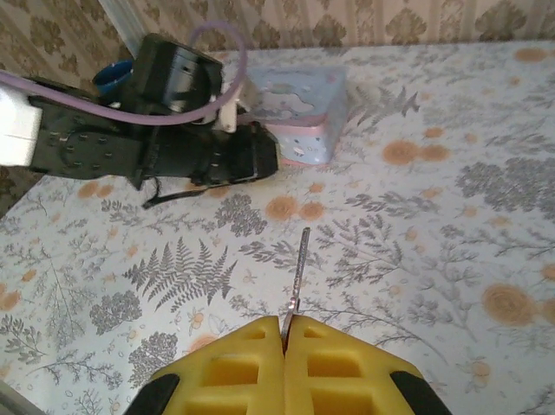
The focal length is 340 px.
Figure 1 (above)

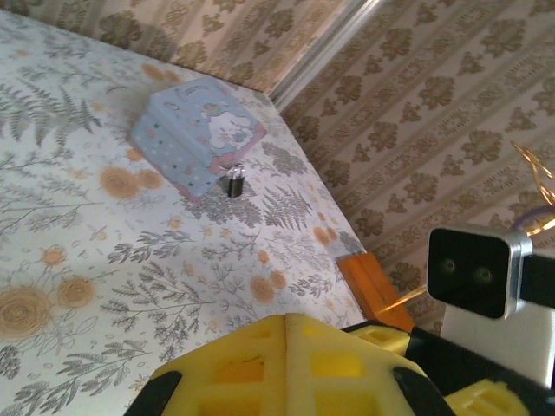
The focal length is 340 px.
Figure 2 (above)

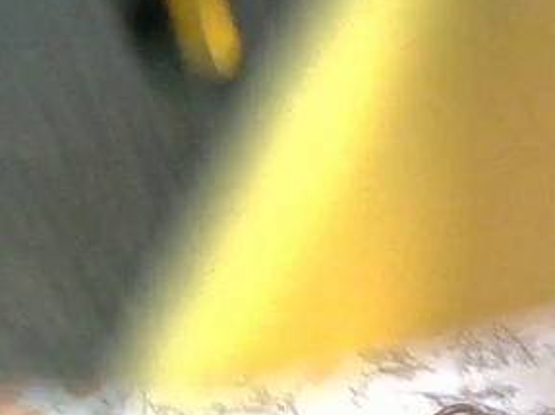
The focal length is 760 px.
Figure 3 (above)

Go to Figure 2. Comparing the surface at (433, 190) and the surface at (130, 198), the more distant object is the surface at (433, 190).
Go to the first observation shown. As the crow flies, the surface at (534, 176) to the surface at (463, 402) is 25.8 centimetres.
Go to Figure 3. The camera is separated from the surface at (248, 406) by 37.9 centimetres.
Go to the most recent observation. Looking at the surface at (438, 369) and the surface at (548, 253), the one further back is the surface at (438, 369).
